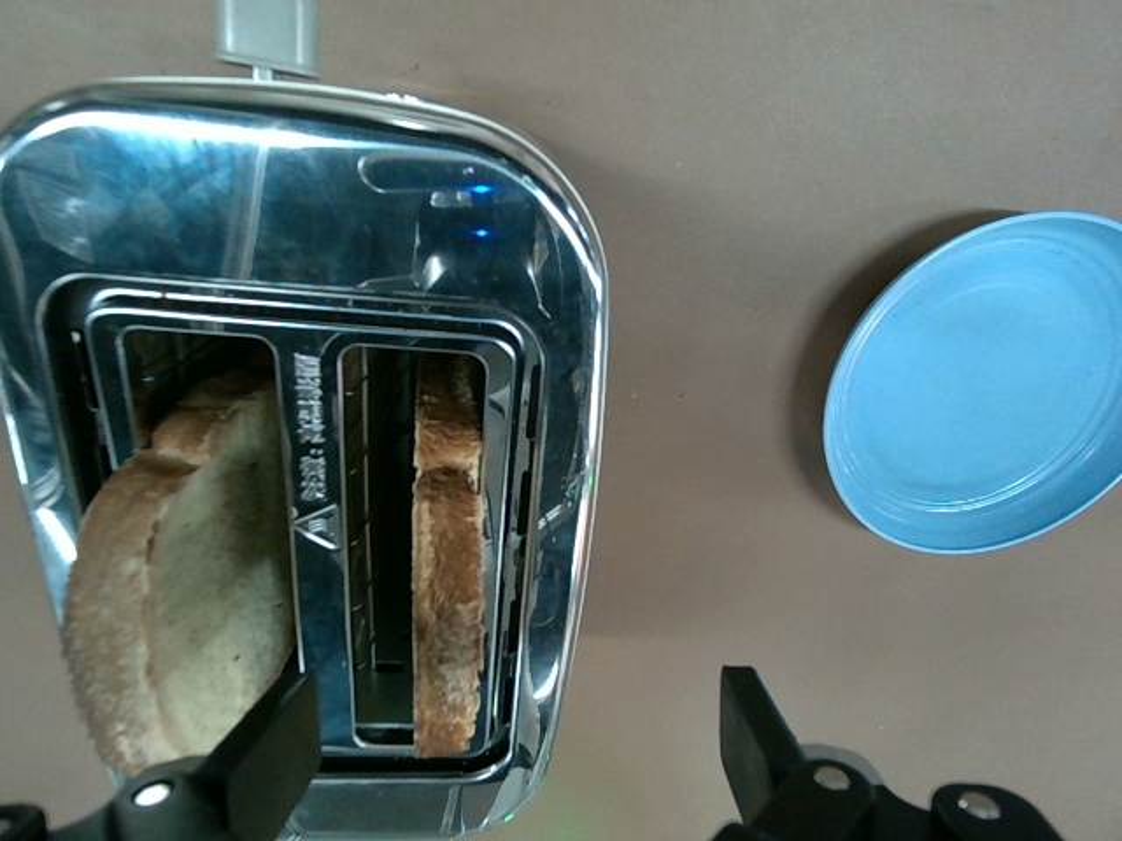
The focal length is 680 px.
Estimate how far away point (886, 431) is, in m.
0.385
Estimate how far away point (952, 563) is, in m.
0.438
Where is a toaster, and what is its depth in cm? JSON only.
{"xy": [197, 223], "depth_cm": 15.0}
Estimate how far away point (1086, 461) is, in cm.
39.6
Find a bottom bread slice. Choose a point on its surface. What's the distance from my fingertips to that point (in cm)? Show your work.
Where the fingertips would meet: pixel (524, 684), depth: about 16.4 cm
Bottom bread slice: pixel (446, 500), depth: about 16.3 cm
Forward = object depth - fingertip depth = 16.3 - 16.4 = -0.1 cm
Right of the fingertips: about -1.9 cm
Down from the fingertips: about -4.5 cm
Distance = sqrt(forward^2 + right^2 + down^2) = sqrt((-0.1)^2 + (-1.9)^2 + (-4.5)^2) = 4.9 cm
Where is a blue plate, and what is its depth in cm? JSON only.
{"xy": [975, 395], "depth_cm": 38.0}
